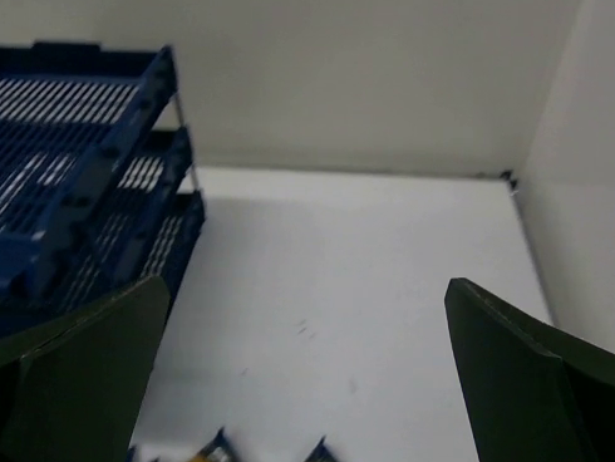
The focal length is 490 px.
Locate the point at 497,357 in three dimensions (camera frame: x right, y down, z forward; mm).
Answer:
(41, 27, 104)

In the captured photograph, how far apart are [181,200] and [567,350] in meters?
0.639

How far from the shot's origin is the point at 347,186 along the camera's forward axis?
76.2cm

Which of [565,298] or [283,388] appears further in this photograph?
[565,298]

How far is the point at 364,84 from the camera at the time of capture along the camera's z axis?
2.309ft

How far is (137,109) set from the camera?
18.77 inches

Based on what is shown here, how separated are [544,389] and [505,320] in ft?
0.072

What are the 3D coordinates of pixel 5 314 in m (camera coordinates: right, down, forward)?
(-0.265, 0.073, 0.439)

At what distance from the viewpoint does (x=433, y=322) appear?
58.3cm

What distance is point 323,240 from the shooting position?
26.80 inches

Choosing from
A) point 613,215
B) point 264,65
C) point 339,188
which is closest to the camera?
point 613,215

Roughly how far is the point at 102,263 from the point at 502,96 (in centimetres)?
57.6

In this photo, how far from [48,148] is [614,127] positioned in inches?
24.14

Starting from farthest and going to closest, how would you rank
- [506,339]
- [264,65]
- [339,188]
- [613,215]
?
[339,188] > [264,65] > [613,215] > [506,339]

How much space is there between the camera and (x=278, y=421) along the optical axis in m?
0.502

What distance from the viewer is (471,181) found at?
0.766 meters

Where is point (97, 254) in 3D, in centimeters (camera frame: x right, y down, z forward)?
(-17.3, 1.9, 40.9)

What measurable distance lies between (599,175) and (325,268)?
1.122 ft

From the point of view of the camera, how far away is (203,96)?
2.430 ft

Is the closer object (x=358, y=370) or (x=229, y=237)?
(x=358, y=370)

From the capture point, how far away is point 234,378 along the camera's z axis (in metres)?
0.536

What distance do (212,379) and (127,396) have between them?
43.3cm
